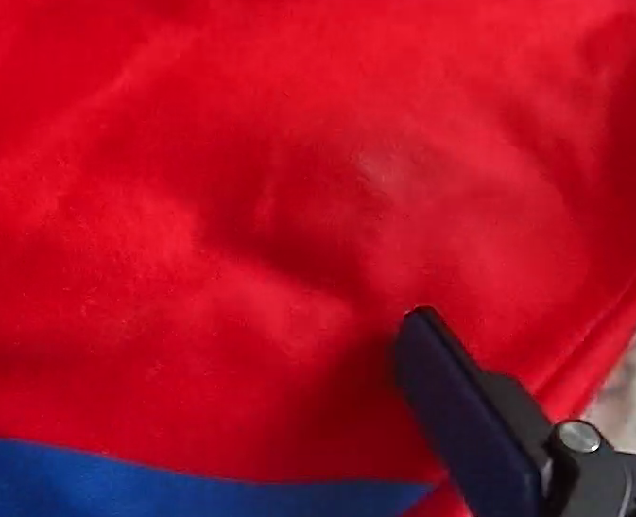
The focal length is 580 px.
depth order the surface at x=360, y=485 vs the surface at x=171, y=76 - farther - the surface at x=171, y=76
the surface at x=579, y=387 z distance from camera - 12cm
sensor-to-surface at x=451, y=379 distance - 10cm
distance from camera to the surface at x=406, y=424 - 11cm
